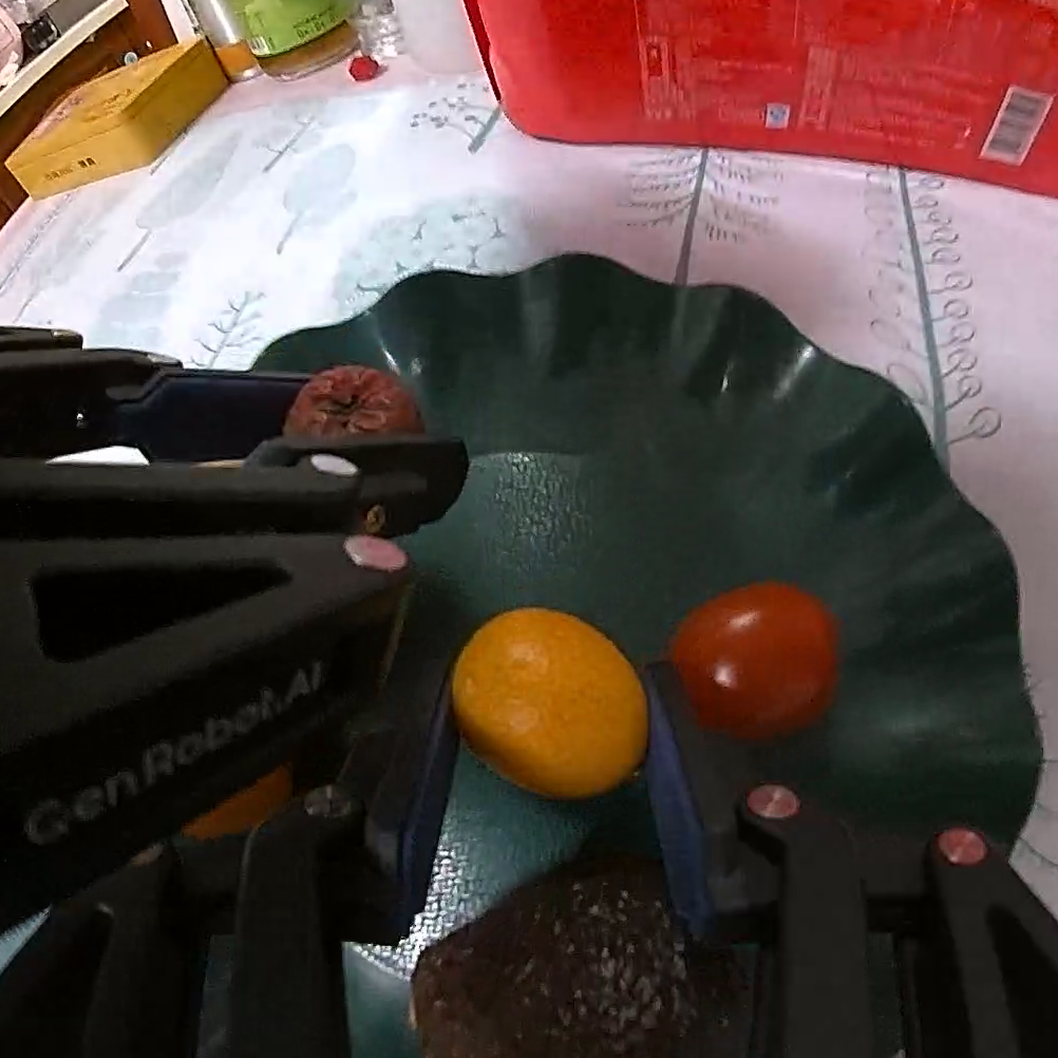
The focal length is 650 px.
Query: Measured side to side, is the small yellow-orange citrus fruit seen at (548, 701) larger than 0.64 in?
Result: Yes.
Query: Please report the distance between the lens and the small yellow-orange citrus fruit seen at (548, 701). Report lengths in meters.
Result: Estimated at 0.104 m.
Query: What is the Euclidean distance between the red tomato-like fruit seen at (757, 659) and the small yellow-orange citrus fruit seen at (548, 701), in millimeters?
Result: Somewhere around 42 mm.
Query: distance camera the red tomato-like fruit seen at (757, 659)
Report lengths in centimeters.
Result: Estimated at 11.7 cm.
